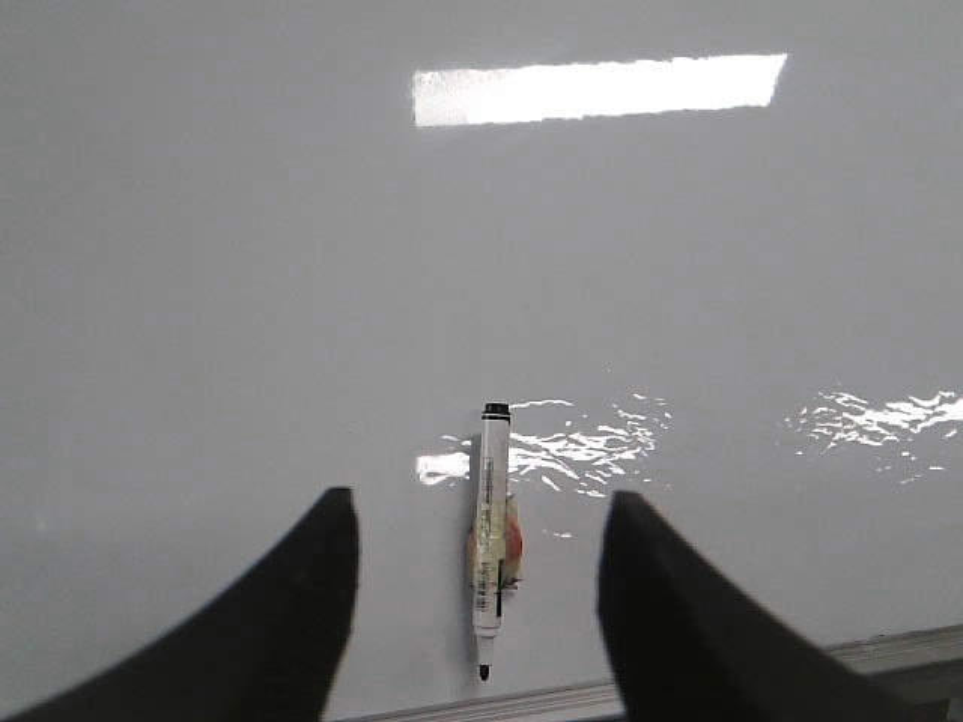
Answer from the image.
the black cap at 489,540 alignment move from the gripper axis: 0.6 cm right and 13.5 cm down
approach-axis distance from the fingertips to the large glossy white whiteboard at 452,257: 32.0 cm
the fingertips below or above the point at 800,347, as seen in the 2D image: below
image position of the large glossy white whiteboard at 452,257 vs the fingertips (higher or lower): higher
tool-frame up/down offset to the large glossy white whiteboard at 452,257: 3.9 cm down
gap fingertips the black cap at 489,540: 22.9 cm
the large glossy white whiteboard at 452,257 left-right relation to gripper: left
